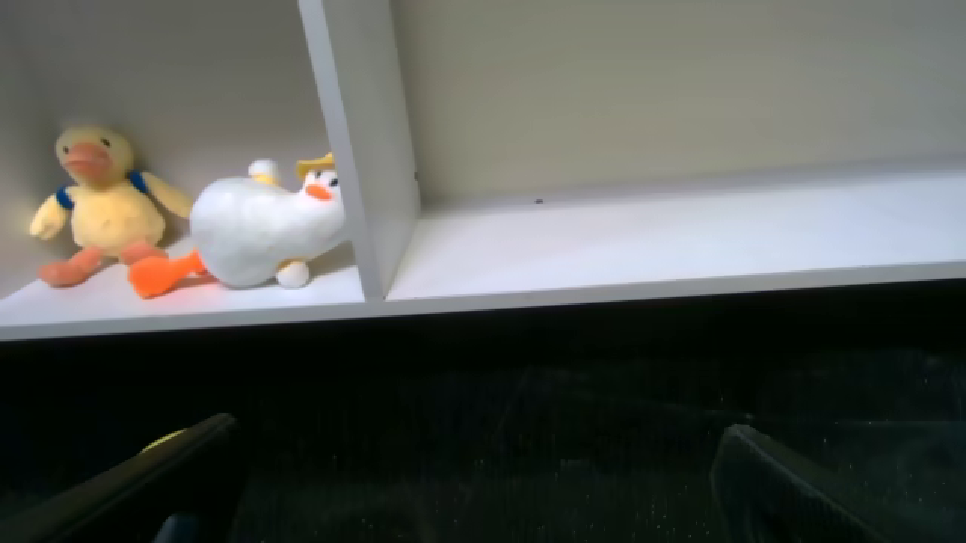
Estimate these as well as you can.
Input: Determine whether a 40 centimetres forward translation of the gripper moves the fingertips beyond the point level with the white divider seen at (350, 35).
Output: yes
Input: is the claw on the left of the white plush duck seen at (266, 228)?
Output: no
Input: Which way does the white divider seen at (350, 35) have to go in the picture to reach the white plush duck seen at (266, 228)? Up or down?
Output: down
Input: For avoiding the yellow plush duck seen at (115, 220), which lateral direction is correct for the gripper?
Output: right
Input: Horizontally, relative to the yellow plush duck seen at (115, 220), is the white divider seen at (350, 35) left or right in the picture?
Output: right
